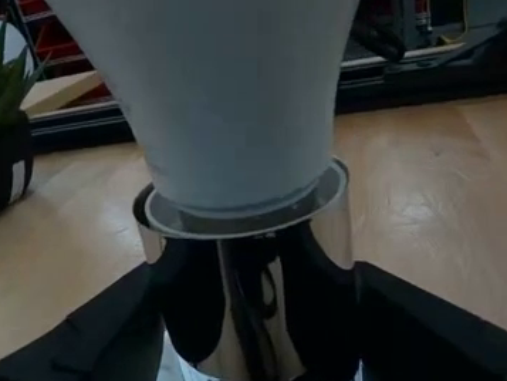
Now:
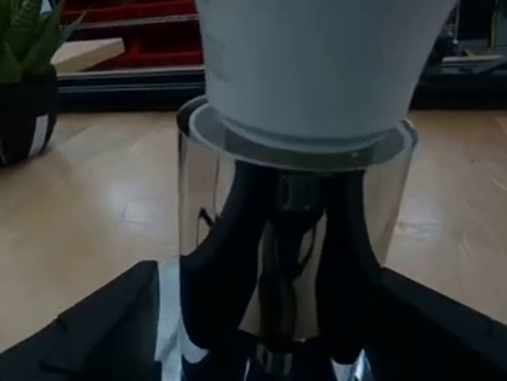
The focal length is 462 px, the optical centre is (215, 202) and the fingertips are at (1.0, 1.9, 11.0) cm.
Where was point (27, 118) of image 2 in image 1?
[4, 166]
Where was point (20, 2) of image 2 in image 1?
out of view
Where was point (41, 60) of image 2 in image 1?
[11, 108]
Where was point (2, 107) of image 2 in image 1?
out of view
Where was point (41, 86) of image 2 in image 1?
[12, 133]
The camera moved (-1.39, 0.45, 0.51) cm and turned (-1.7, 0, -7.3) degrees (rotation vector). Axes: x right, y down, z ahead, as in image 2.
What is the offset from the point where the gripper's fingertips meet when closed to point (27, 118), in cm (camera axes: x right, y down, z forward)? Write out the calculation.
Match in image 1: (4, 166)
Lens distortion: small
Without the rotation = (4, 166) rotated by (1.7, 0, 7.3) degrees = (10, 126)
Disparity in x = 10 - 27 = -17 px
Pixels from centre = 10 - 215 = -205 px
Depth = (focal length * move right - pixels from centre * move ahead) / disparity = (462 * (-1.39) - (-205) * 0.51) / (-17) = (-642.18 - (-104.55)) / (-17) = -537.63 / (-17) = 31.6 cm
Right of the camera = (x - centre x) * depth / focal length = (27 - 215) * 31.6 / 462 = -12.9 cm
Down from the camera = (y - centre y) * depth / focal length = (118 - 202) * 31.6 / 462 = -5.7 cm
From the fingertips = (right, down, depth) - fingertips = (-12.9, -5.7, 31.6) - (1.0, 1.9, 11.0) = (-13.9, -7.6, 20.6) cm
Is that point where the fingertips would close? no
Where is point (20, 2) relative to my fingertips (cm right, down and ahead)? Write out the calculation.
Match in image 1: out of view, so can't triangulate
Depth ≈ 28.9 cm
Right of the camera ≈ -12.3 cm
Down from the camera ≈ -12.7 cm
From the fingertips = (right, down, depth) - fingertips = (-12.3, -12.7, 28.9) - (1.0, 1.9, 11.0) = (-13.3, -14.6, 17.9) cm
Is that point where the fingertips would close? no
